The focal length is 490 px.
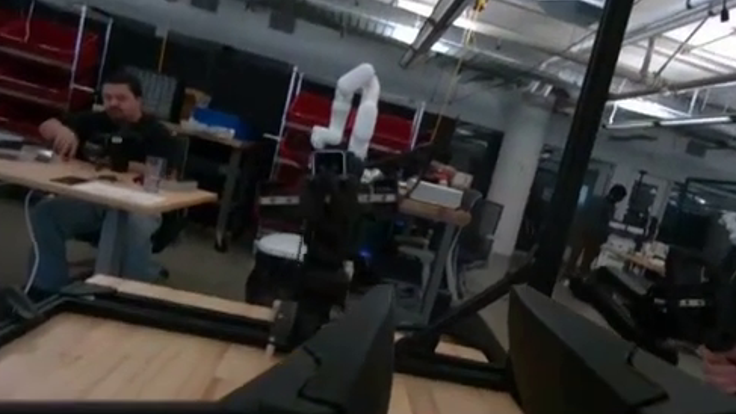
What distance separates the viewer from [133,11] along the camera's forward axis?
4.674m

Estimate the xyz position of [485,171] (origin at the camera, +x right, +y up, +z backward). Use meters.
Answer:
(1.260, 0.375, -5.126)

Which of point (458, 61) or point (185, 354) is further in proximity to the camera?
point (458, 61)

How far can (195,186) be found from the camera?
2746 mm

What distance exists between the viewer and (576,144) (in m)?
0.779

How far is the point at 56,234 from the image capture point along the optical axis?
276.0 cm

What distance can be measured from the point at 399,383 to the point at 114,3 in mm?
4962

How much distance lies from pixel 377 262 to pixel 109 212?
1466 mm

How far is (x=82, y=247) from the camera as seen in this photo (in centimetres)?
324.9

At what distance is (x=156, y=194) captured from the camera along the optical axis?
2.257 meters

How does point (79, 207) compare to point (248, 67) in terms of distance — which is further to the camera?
point (248, 67)

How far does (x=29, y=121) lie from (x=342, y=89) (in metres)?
2.915

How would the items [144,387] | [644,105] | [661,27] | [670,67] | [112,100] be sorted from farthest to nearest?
[644,105] > [670,67] > [661,27] > [112,100] > [144,387]

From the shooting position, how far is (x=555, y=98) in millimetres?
5192

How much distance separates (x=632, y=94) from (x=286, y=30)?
343.7 centimetres

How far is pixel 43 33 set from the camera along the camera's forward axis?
420.1 cm

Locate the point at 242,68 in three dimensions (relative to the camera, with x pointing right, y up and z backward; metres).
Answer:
(-1.139, 1.270, -4.694)

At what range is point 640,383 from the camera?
6.0 cm

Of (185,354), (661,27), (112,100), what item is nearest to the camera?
(185,354)

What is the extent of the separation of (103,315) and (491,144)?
186.75 inches

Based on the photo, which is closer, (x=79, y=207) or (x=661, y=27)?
(x=79, y=207)

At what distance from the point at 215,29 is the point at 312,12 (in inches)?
36.14

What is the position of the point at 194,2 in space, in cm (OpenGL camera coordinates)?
(-159.1, 189.2, -477.1)
